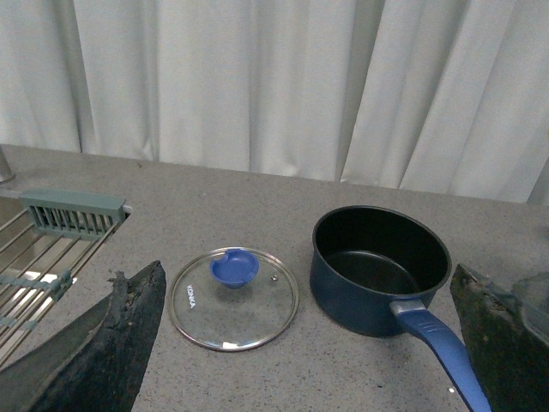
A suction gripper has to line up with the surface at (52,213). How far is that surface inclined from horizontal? 86°
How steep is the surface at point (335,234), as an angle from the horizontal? 87°
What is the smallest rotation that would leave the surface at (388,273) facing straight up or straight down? 3°
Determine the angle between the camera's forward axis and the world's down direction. 57°
